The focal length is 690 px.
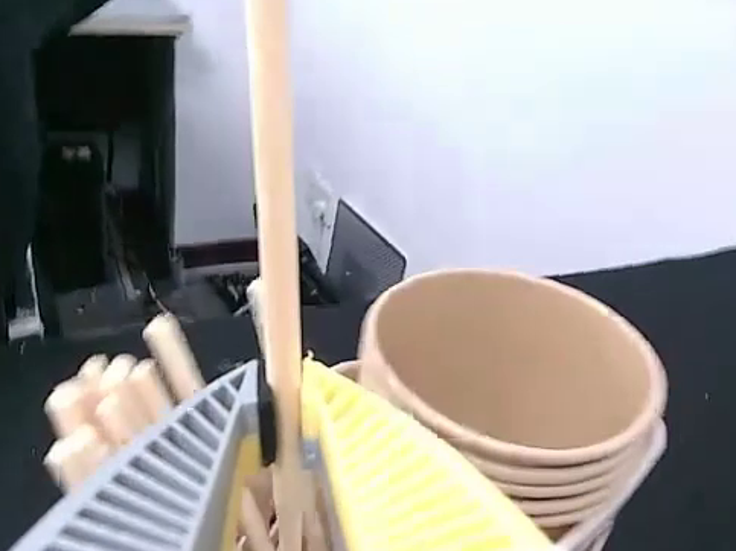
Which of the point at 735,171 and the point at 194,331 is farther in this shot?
the point at 735,171

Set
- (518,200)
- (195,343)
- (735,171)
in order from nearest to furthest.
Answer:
(195,343), (735,171), (518,200)

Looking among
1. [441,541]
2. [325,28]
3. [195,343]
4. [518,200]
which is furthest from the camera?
[325,28]

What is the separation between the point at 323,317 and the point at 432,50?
0.77 m

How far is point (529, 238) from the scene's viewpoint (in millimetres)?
1029

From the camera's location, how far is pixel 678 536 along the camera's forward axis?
1.289ft

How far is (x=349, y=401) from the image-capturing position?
116 mm

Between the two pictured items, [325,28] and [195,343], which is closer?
[195,343]

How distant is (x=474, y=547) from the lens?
85 millimetres

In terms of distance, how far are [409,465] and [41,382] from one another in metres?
0.38

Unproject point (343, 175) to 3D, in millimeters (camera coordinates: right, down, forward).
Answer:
(-53, -216, 1490)

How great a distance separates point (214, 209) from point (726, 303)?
1428 millimetres

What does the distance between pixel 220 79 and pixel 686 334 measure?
4.461 ft

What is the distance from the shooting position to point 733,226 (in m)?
0.76

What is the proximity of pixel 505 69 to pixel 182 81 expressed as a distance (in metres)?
0.94

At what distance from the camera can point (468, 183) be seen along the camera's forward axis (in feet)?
3.70

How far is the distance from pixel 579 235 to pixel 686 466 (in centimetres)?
53.7

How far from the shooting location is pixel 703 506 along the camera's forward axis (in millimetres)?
417

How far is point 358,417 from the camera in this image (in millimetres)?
111

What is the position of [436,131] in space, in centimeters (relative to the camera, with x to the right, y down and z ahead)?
(11.6, -24.4, 117.9)

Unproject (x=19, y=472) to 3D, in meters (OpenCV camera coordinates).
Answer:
(-0.183, 0.104, 0.358)

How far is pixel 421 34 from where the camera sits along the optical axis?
1.18 metres
